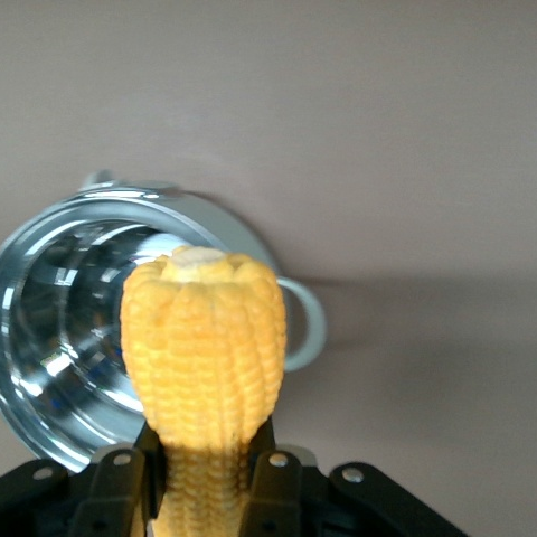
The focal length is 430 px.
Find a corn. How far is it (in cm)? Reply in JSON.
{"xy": [203, 324], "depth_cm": 11.3}
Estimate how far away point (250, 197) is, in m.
0.425
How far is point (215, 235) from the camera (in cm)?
31.7
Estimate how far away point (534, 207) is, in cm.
38.7
